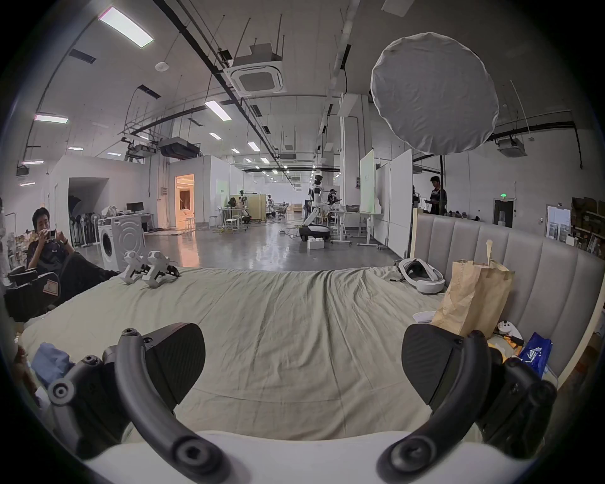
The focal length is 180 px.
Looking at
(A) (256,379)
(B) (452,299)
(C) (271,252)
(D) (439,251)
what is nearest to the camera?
(A) (256,379)

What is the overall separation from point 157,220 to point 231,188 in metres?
3.386

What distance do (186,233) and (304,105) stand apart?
6.251 metres

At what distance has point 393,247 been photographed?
305.3 cm

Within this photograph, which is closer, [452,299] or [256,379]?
[256,379]

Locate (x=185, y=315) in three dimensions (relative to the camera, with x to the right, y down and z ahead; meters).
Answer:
(-0.422, 0.263, 0.524)

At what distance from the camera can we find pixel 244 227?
6.075 m

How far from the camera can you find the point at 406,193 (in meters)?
2.428

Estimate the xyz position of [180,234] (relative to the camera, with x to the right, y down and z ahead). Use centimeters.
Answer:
(-417.2, -27.0, 521.2)

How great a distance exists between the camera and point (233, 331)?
484 mm

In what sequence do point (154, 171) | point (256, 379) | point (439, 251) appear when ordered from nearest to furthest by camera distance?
point (256, 379) → point (439, 251) → point (154, 171)

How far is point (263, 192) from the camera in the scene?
23.012 feet

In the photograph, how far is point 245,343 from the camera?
442 millimetres

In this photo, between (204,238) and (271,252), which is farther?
(204,238)

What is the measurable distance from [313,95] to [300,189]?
145.05 inches

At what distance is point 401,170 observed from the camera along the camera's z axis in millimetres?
2549

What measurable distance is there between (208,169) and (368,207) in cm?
610.6

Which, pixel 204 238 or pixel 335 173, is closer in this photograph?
pixel 204 238

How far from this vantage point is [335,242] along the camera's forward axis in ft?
13.000

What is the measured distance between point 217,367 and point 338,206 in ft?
13.881

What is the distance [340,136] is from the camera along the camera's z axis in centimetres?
561.8

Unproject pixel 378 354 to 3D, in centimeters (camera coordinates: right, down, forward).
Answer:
(20.4, 29.9, 39.5)

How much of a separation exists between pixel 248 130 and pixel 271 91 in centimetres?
388.8
